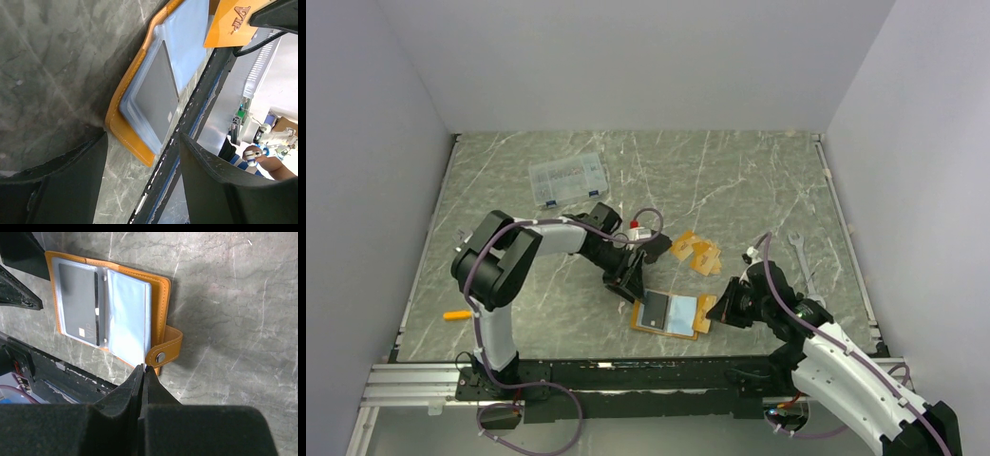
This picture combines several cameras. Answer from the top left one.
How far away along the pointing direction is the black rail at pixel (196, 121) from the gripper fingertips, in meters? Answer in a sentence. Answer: In the gripper's forward direction, the gap from the tips to the black rail at pixel (196, 121) measures 0.121 meters.
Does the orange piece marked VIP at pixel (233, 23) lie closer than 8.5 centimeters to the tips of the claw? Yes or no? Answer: no
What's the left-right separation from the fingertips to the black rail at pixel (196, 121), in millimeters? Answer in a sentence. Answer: Taken left-right from the claw, the black rail at pixel (196, 121) is located 81 millimeters right.
